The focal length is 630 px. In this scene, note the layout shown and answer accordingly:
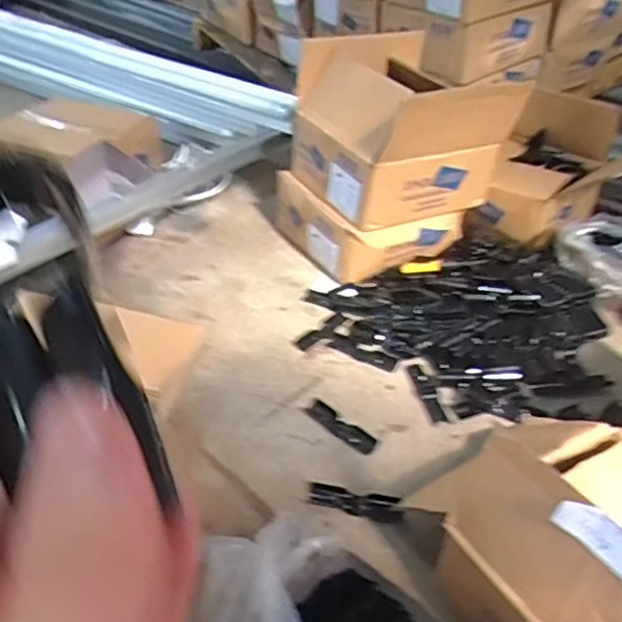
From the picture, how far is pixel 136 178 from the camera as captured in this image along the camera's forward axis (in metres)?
1.33

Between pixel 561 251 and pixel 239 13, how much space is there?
1255mm

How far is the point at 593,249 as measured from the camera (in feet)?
3.85

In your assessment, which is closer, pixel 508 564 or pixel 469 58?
pixel 508 564

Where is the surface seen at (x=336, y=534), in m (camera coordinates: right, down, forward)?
(0.033, 0.288, 0.809)

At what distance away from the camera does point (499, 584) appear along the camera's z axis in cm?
61.7

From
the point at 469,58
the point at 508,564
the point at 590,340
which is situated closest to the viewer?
the point at 508,564

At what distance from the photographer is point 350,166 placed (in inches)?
43.87

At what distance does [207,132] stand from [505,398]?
3.422 ft

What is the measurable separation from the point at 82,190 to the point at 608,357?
40.54 inches

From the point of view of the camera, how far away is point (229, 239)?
4.453 ft

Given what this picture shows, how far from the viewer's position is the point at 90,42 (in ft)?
5.96

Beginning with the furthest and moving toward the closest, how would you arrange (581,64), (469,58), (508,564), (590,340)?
(581,64) → (469,58) → (590,340) → (508,564)

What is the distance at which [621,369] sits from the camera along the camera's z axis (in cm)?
105.1

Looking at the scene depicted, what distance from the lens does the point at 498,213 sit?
128.3 centimetres

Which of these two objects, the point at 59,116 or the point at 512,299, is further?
the point at 59,116

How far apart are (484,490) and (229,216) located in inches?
38.22

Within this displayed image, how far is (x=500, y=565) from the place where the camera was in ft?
2.01

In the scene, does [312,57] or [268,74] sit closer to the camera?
[312,57]

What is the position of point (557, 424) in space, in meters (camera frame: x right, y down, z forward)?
(0.328, 0.150, 0.837)

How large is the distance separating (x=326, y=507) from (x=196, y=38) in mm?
1745

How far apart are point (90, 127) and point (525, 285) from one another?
3.519ft

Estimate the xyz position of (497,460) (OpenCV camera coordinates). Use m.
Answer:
(0.178, 0.143, 0.600)
